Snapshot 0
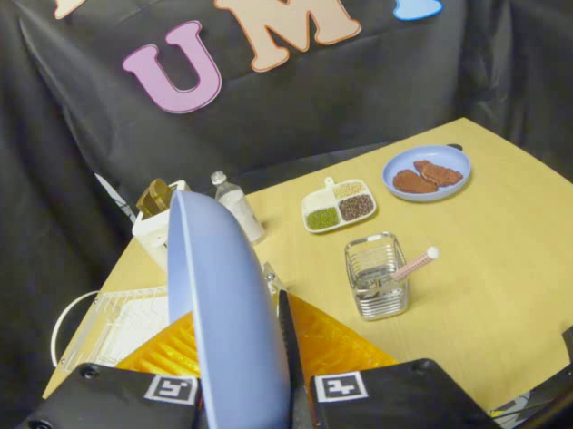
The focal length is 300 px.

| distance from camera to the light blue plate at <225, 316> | 86 mm |
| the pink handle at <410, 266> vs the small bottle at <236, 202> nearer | the pink handle |
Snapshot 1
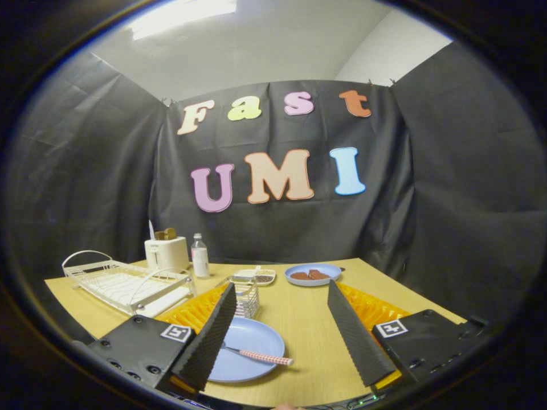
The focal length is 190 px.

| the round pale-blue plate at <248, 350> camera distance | 217 mm |
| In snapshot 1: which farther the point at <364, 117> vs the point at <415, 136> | the point at <364, 117> |
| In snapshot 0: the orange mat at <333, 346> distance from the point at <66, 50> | 1257 mm |
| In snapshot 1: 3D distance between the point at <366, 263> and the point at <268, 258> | 540 mm |
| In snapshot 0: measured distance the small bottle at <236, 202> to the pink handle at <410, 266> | 392 mm |
